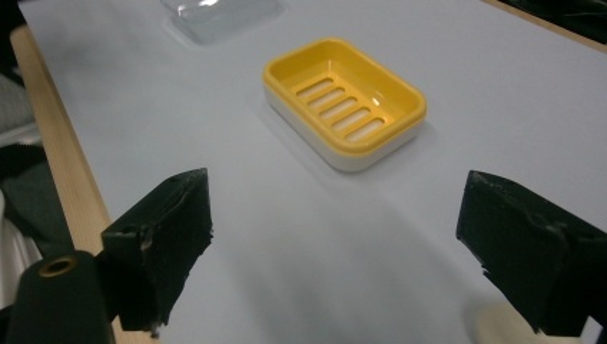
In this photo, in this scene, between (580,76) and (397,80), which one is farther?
(580,76)

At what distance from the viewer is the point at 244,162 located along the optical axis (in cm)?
26.0

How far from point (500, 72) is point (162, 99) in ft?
1.149

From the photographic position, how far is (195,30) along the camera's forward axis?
375mm

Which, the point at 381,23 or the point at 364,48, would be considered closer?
the point at 364,48

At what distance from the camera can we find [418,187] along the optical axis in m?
0.244

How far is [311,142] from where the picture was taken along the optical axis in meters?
0.255

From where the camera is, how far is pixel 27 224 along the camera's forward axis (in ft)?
0.890

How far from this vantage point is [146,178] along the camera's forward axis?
0.251 metres

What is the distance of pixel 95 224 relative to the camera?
0.240 meters

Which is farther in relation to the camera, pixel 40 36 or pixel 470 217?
pixel 40 36

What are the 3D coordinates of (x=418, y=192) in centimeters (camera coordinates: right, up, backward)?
(9.0, -1.6, -24.1)

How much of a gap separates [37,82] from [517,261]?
0.435 m

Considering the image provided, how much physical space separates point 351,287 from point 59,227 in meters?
0.258

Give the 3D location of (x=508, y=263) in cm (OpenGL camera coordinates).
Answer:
(4.9, -2.2, -7.4)

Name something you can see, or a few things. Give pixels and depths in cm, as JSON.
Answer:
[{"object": "soap dish", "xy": [342, 101], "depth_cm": 28.7}]

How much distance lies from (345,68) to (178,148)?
6.79 inches

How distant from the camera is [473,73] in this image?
327 mm
